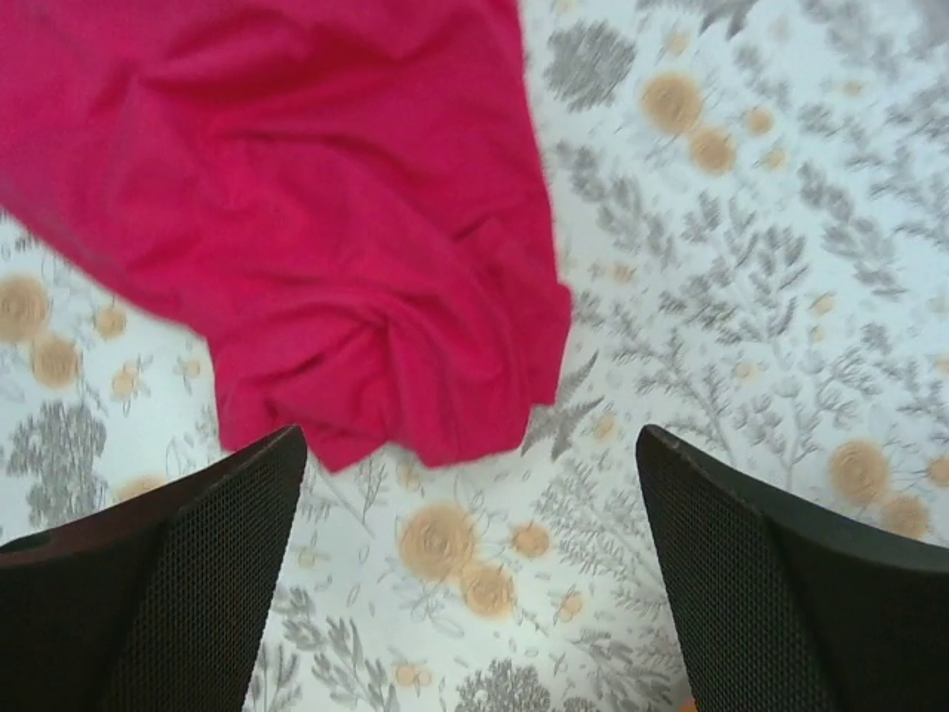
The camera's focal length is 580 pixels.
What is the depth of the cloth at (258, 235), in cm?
35.1
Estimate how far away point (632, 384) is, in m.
0.359
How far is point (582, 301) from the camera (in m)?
0.362
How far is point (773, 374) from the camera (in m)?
0.364
